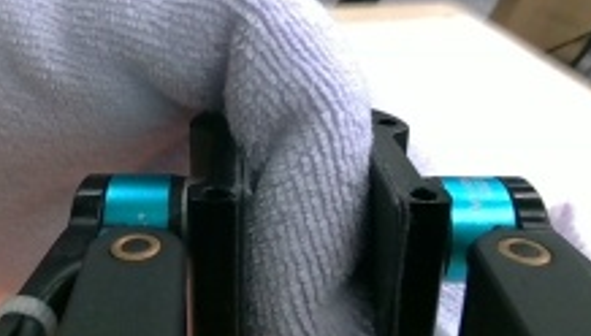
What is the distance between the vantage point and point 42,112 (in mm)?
94

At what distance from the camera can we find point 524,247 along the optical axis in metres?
0.075

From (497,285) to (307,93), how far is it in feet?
0.117

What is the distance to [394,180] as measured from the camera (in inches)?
3.26

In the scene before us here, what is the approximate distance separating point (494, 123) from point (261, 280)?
0.501 m

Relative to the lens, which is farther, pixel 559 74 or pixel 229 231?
pixel 559 74

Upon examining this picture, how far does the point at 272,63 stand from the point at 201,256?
1.15 inches

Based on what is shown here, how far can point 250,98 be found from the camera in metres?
0.086

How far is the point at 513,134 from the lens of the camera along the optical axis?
0.540m

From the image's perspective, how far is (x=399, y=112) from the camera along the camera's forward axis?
49.7cm

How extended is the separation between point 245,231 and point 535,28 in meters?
3.157

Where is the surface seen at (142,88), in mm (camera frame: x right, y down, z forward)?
(-25, -13, 93)

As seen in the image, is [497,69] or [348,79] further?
[497,69]

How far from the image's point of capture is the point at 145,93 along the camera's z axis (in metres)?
0.094

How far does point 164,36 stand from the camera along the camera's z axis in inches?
3.48

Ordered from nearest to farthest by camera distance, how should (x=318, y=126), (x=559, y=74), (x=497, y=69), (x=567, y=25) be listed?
1. (x=318, y=126)
2. (x=497, y=69)
3. (x=559, y=74)
4. (x=567, y=25)

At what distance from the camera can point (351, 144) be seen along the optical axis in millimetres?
87

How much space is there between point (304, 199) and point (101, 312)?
0.034 m

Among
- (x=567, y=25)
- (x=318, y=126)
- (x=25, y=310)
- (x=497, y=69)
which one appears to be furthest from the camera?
(x=567, y=25)

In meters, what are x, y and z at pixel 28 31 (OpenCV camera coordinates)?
(-0.049, -0.025, 0.102)

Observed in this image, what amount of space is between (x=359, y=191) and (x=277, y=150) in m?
0.013

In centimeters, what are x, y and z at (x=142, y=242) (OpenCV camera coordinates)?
(-1.9, 0.9, 7.1)

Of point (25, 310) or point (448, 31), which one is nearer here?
point (25, 310)
